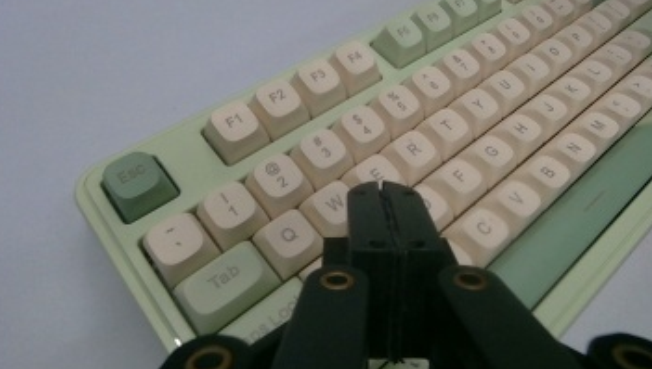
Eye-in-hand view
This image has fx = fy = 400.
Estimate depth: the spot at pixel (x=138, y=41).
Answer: The range from the camera to the spot at pixel (x=138, y=41) is 8.9 in.
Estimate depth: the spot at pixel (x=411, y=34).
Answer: The range from the camera to the spot at pixel (x=411, y=34) is 6.9 in.
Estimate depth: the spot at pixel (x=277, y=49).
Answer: The range from the camera to the spot at pixel (x=277, y=49) is 8.9 in.
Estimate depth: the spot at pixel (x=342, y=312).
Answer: The range from the camera to the spot at pixel (x=342, y=312) is 2.5 in.
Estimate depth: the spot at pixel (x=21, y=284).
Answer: The range from the camera to the spot at pixel (x=21, y=284) is 5.8 in.
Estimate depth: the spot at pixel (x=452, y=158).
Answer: The range from the camera to the spot at pixel (x=452, y=158) is 6.0 in.
